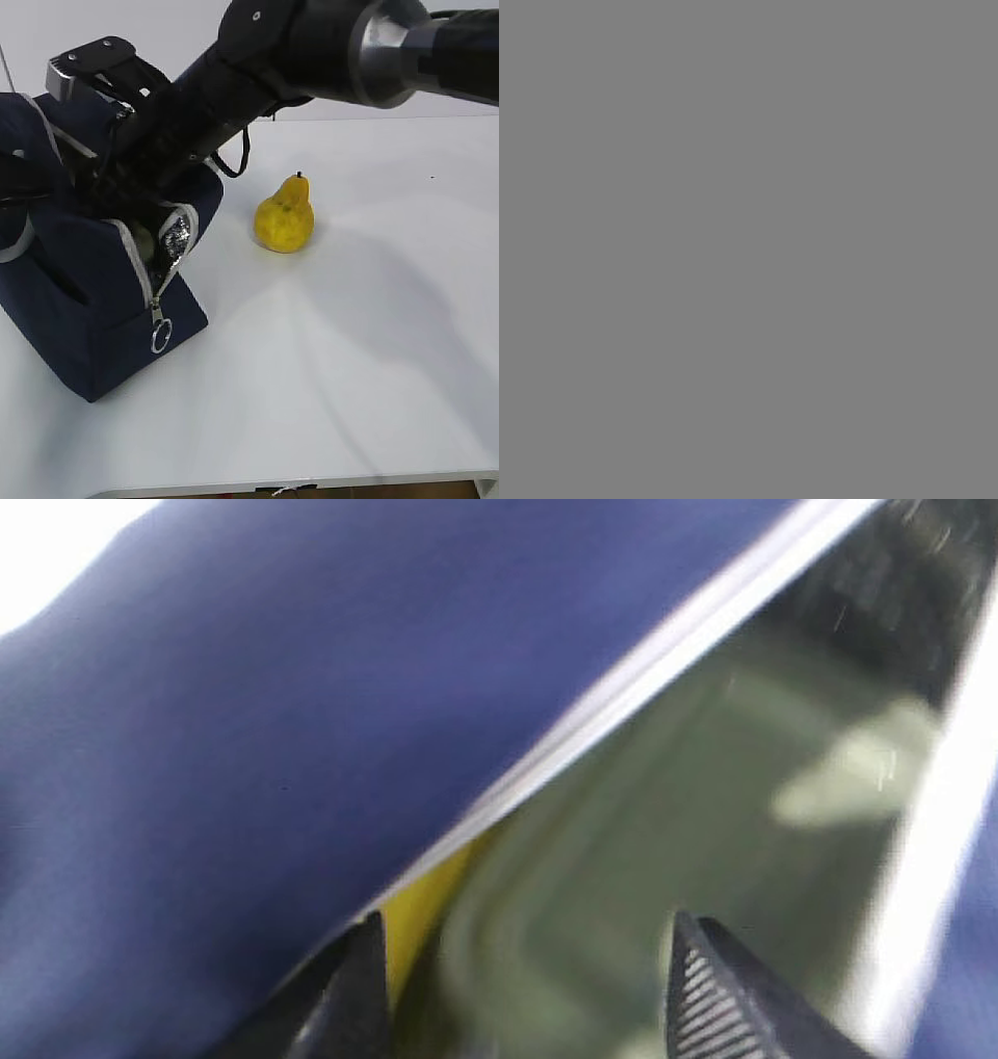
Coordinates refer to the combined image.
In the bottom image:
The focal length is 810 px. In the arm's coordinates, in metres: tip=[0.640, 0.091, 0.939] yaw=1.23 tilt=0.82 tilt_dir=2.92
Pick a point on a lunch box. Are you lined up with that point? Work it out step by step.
Lunch box: at (630, 914)
Going straight down, the gripper lands at: (570, 1048)
Offset right in the image ≈ 0.019 m
Offset up in the image ≈ 0.039 m
Image right, in the arm's axes = (cos(yaw), sin(yaw)) = (cos(1.23), sin(1.23)) = (0.334, 0.942)
Image up, in the arm's axes = (-sin(yaw), cos(yaw)) = (-0.942, 0.334)
Move = offset right * image right + offset up * image up = 0.019 * (0.334, 0.942) + 0.039 * (-0.942, 0.334) = (-0.030, 0.031) m
Goal = tip + move = (0.640, 0.091) + (-0.030, 0.031) = (0.610, 0.122) m
Length of the move = sqrt((-0.030)^2 + 0.031^2) = 0.043 m
Lined up (within 0.02 m)? 0.043 >= 0.02, so no
